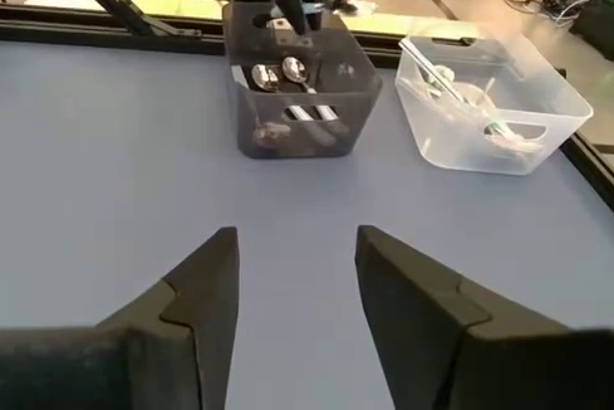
vertical aim offset for the silver spoon near (264, 76), gripper frame - 0.006 m up
the silver spoon near (264, 76) depth along approach from the fingertips - 0.400 m
